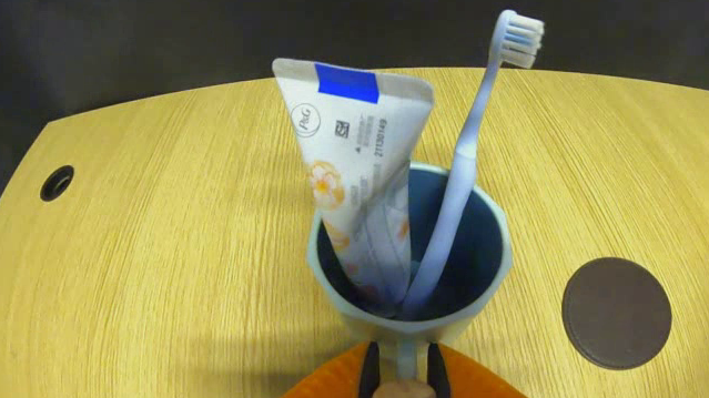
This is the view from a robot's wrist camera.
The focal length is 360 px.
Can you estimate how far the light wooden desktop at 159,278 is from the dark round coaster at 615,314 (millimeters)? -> 330 mm
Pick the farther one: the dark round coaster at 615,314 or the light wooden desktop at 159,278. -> The light wooden desktop
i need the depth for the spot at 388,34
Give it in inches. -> 13.4 in
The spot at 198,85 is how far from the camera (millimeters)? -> 397 mm
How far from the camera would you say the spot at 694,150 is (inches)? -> 10.6 in
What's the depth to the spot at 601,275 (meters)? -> 0.202 m
